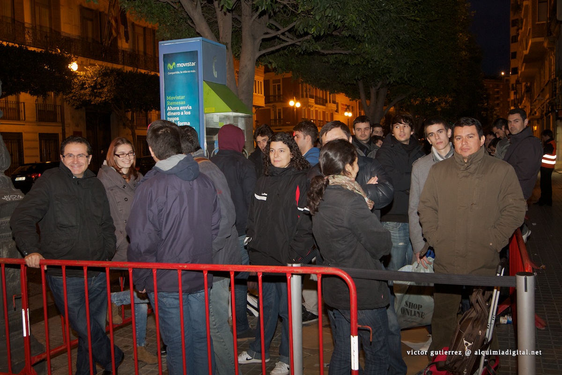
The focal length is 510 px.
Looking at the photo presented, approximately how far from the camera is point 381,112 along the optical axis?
23.3 meters

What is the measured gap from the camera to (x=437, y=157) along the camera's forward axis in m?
4.80

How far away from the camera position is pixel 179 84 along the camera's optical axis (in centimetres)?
764

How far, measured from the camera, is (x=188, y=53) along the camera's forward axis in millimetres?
7559

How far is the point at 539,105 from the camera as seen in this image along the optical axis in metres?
39.2

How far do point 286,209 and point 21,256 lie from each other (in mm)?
2425

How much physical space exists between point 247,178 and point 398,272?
2.46m

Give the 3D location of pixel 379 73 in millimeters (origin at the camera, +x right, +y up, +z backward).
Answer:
(3315, 3837, -17188)

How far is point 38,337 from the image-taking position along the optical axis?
5.59 m

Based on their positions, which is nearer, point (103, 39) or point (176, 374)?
point (176, 374)

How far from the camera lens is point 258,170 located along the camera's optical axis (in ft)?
22.2

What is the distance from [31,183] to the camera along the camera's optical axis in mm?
20938

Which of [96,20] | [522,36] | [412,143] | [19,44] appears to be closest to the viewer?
[412,143]

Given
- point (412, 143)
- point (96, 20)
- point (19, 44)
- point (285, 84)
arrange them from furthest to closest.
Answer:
1. point (285, 84)
2. point (96, 20)
3. point (19, 44)
4. point (412, 143)

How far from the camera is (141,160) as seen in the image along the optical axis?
84.5 ft

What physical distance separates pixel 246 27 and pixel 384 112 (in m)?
14.7

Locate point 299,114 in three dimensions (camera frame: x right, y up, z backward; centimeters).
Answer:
(226, 912, -6372)

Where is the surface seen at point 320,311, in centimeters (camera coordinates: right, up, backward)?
(23, -74, -303)

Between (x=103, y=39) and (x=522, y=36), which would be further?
(x=522, y=36)

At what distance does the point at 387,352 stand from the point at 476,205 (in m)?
1.35

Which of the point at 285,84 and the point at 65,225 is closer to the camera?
the point at 65,225

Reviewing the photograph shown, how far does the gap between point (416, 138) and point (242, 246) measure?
227cm

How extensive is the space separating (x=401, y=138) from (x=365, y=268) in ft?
8.13
